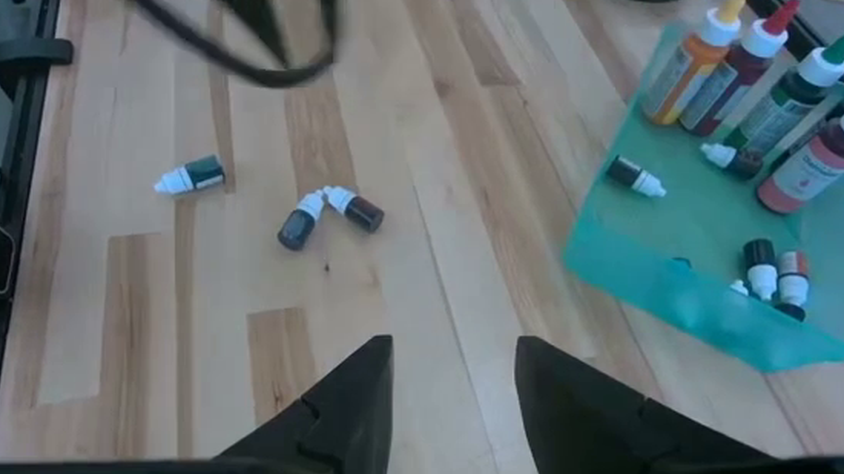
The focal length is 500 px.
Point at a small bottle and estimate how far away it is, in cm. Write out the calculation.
Position in the image: (702, 51)
Endpoints: (681, 42), (715, 66)
Size in the image = √((715 − 681)² + (66 − 42)²) = 42 px
Actual size ≈ 3.3 cm
Depth = focal length × actual size ÷ size in the image = 500 × 3.3 ÷ 42 = 39.3 cm
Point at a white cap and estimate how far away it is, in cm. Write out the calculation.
Position in the image: (821, 72)
Endpoints: (810, 53), (837, 80)
Size in the image = √((837 − 810)² + (80 − 53)²) = 38 px
Actual size ≈ 2.8 cm
Depth = focal length × actual size ÷ size in the image = 500 × 2.8 ÷ 38 = 36.8 cm
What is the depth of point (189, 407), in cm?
29.2
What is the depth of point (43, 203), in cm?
35.0
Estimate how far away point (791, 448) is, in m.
0.316
